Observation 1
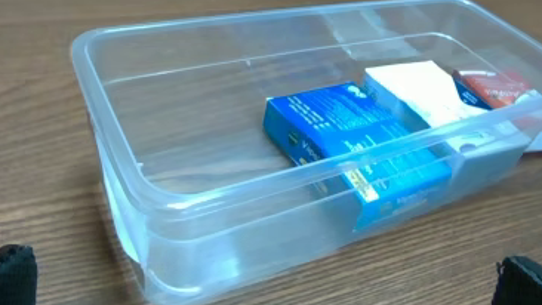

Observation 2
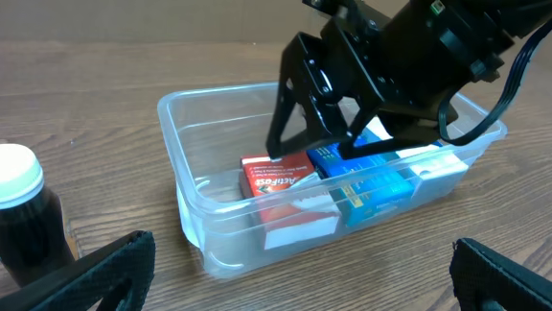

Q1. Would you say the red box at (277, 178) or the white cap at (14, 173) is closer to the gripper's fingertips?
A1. The white cap

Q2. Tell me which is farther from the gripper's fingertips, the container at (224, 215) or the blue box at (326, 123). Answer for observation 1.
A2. The blue box

